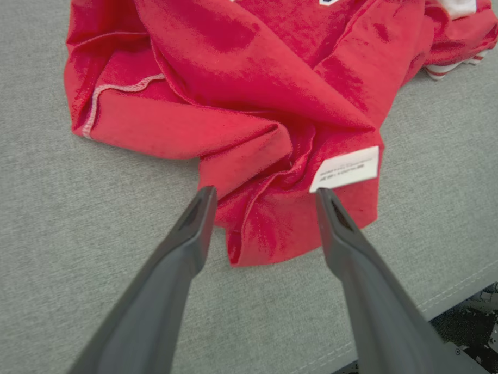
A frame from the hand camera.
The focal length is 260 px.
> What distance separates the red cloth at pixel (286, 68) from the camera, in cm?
About 13.2 cm from the camera.
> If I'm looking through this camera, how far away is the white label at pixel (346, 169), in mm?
Depth: 130 mm.
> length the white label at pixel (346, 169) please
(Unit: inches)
I'd guess 1.2 in.
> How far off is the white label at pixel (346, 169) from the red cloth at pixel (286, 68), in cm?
Close to 5.9 cm.
